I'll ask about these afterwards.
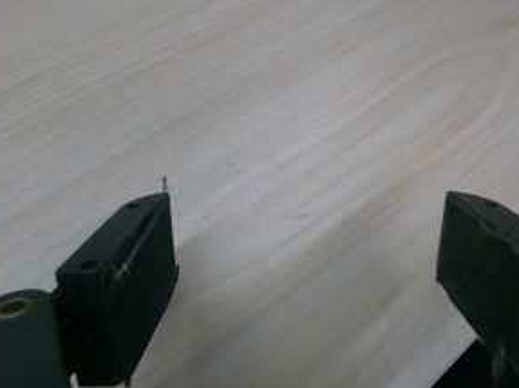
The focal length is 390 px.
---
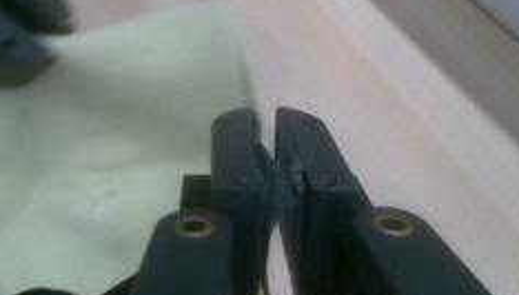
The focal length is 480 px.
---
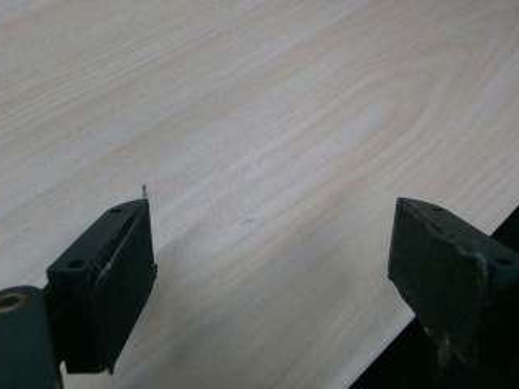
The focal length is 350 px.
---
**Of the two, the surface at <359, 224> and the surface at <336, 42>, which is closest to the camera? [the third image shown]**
The surface at <359, 224>.

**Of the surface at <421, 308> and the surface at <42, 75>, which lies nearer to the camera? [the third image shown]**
The surface at <421, 308>.

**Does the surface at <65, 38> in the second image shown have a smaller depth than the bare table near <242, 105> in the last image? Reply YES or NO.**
YES.

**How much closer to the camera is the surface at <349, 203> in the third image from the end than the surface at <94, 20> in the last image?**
27 mm.

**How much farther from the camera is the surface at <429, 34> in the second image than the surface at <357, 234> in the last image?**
56 mm.

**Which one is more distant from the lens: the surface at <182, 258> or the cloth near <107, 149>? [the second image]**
The cloth near <107, 149>.

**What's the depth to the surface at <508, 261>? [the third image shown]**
Approx. 66 mm.

